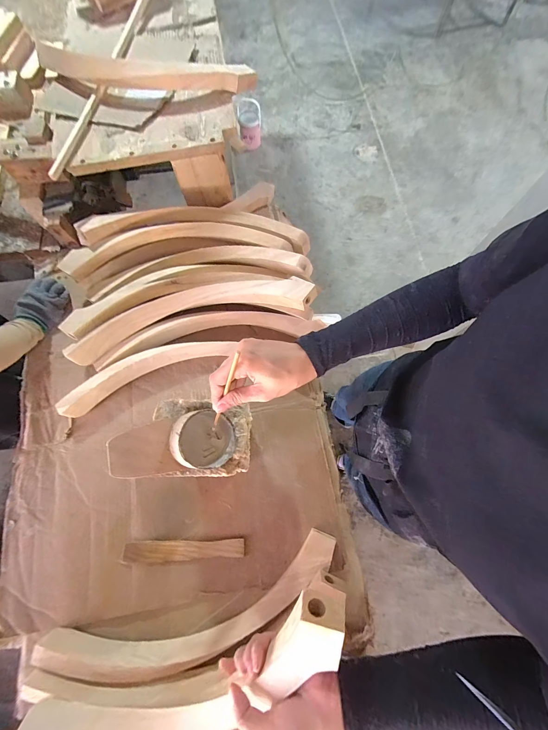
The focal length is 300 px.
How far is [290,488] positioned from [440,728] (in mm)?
339

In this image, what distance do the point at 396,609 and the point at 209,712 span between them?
44.83 inches

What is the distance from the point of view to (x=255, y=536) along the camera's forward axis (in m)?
0.55

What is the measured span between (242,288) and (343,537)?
0.52 meters

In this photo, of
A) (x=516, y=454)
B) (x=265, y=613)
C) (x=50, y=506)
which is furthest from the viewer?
(x=50, y=506)

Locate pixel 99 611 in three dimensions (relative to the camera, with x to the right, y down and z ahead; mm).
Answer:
(-298, 423, 507)

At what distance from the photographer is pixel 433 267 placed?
5.248ft

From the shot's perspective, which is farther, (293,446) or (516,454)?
(293,446)

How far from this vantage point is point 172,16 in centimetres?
71.1

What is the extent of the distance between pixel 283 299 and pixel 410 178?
5.614 ft

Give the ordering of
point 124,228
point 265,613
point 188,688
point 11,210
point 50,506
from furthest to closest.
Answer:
point 11,210 → point 124,228 → point 50,506 → point 265,613 → point 188,688

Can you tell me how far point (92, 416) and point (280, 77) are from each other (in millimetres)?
2369

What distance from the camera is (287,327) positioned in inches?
25.42

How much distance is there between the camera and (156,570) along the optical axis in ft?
1.72

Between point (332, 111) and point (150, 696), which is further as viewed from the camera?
point (332, 111)

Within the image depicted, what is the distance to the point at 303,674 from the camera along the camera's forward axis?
12.08 inches

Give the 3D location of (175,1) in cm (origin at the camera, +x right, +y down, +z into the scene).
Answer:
(-24.8, -91.6, 74.6)

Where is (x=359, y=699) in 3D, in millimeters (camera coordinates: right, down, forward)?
(88, 345, 305)

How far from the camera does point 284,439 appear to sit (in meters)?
0.60

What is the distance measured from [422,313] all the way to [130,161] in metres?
0.64

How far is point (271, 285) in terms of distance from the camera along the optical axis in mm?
597

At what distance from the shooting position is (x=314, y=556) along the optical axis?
505mm

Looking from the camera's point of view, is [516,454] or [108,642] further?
[108,642]
